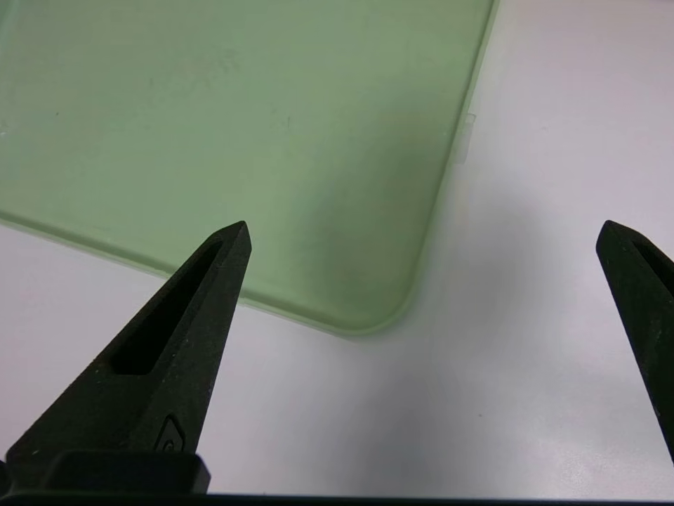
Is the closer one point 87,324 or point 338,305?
point 338,305

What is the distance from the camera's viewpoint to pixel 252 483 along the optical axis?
25.4 centimetres

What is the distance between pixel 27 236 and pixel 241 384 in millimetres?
196

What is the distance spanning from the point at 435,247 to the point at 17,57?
35.8 centimetres

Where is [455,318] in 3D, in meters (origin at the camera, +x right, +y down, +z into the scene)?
(0.063, 0.035, 0.238)

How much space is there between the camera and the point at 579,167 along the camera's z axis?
0.763 ft

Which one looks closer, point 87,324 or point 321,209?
point 321,209

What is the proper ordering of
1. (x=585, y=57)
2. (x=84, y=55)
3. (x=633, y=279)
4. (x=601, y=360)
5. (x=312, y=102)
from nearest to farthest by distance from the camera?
(x=633, y=279)
(x=601, y=360)
(x=585, y=57)
(x=312, y=102)
(x=84, y=55)

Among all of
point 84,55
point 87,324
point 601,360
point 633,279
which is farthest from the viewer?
point 84,55

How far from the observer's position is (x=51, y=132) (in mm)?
351

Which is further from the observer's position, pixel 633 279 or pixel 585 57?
pixel 585 57

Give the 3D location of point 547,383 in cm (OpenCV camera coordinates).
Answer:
(10.5, 6.5, 21.7)

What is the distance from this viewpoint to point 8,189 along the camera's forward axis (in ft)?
1.157

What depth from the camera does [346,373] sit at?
0.821 ft

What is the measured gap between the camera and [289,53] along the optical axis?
30.1 cm

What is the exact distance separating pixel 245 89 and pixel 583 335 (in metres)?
0.252

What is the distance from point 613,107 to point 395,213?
5.20 inches

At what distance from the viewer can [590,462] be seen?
205 mm

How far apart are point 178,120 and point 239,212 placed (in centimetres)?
8.3

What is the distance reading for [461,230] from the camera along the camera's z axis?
0.246m

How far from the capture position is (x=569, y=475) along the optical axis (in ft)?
0.677

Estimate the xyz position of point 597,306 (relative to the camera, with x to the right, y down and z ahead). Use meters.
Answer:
(0.131, 0.027, 0.217)

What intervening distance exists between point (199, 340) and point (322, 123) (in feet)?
0.716
